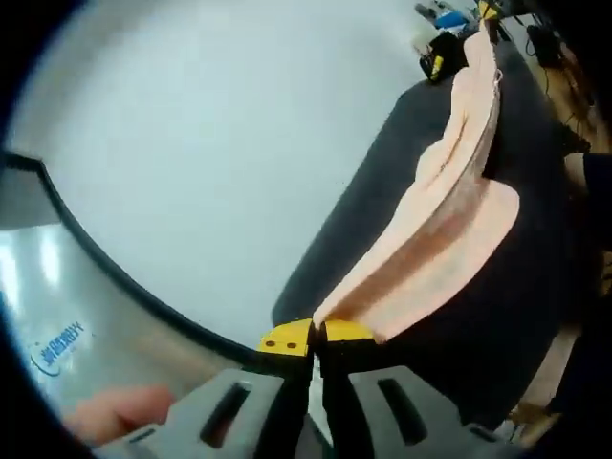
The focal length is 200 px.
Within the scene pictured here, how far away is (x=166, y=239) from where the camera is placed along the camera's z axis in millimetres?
569

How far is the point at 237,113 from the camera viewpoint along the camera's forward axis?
0.60 metres

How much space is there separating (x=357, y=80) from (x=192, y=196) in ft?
2.75

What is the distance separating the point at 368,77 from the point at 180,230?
1.03 m

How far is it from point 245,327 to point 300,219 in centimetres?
46.0

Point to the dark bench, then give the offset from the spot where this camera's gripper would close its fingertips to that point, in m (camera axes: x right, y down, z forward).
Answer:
(382, 191), offset (0.184, -0.147, 0.359)

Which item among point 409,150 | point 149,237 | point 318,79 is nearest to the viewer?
point 409,150

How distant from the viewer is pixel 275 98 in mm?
631

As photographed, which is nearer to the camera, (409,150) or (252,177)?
(409,150)

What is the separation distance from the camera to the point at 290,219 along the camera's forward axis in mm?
692

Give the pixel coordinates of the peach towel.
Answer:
(449, 239)

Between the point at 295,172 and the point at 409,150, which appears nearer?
the point at 409,150

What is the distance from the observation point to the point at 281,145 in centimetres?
66.0

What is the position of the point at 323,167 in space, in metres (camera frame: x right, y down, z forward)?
(0.045, -0.226, 0.711)

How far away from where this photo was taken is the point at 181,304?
1.962ft

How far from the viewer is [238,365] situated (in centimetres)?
62.1

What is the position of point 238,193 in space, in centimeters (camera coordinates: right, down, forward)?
(-24.1, -12.1, 63.3)

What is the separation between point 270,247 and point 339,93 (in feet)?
2.24

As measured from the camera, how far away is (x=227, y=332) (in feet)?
2.15
